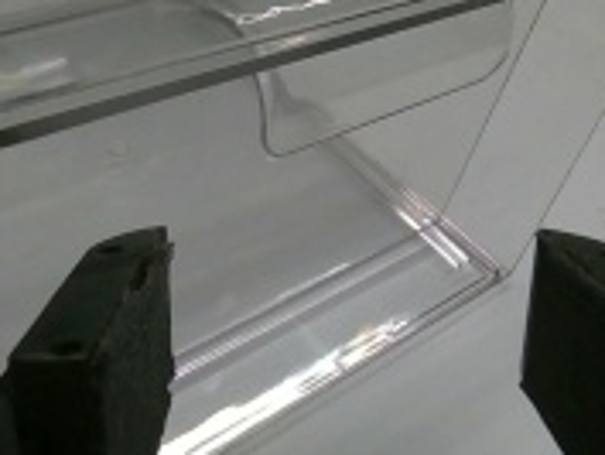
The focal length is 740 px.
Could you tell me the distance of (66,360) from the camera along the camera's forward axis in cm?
6.8

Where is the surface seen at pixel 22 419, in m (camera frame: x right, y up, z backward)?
(-0.027, -0.018, -0.069)

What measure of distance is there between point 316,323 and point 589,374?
0.407ft

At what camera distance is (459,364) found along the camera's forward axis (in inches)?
8.13

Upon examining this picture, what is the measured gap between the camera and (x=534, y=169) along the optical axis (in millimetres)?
207

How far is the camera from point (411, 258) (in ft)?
0.76

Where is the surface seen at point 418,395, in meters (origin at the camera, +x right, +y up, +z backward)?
(0.030, -0.044, -0.197)

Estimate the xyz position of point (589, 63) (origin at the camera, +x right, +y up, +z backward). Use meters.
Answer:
(0.068, 0.039, -0.180)

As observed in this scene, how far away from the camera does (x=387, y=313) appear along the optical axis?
0.21m

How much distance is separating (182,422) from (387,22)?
114 millimetres

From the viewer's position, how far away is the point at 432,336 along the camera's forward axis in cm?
21.2

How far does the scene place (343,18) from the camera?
0.331ft

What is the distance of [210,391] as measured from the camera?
0.609ft

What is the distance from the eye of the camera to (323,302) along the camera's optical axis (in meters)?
0.21
